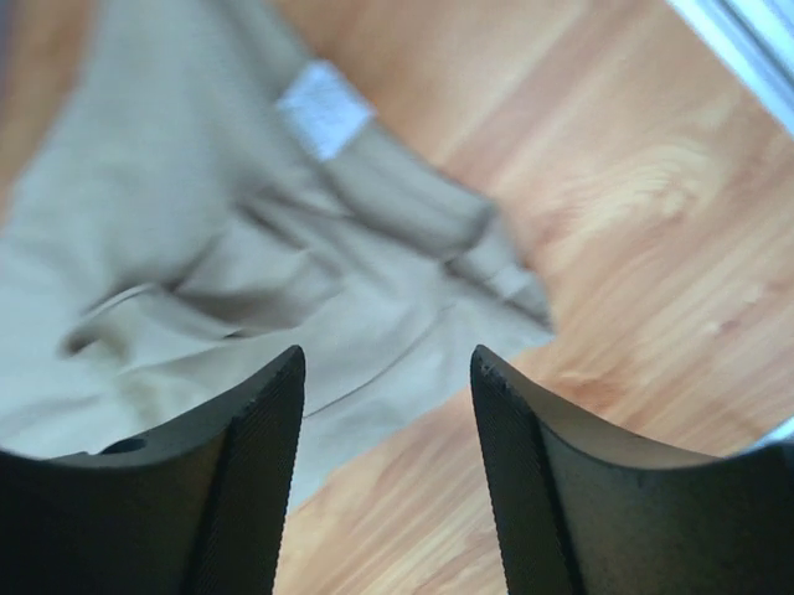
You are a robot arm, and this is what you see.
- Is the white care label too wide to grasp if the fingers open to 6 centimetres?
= no
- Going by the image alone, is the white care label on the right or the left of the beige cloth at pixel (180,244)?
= right
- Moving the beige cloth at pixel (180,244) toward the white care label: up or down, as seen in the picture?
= up
